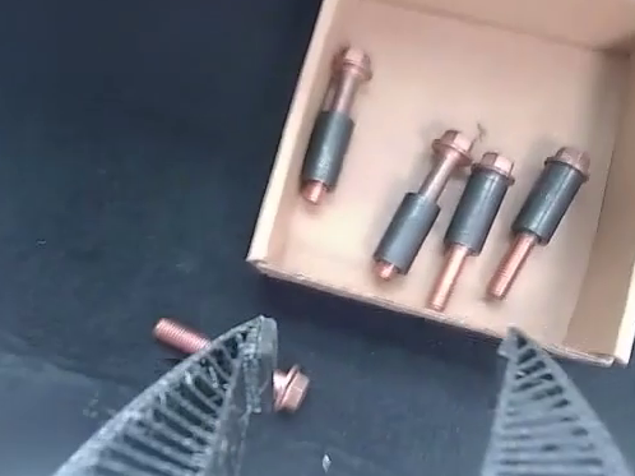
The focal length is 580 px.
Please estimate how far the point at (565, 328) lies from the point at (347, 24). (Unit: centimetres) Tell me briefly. Looks like 17.3 centimetres.
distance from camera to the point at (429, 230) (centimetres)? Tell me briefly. 26.4 centimetres or so.
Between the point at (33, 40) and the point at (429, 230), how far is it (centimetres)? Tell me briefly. It comes to 22.0 centimetres.
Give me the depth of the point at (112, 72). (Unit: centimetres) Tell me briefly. 29.1 centimetres.
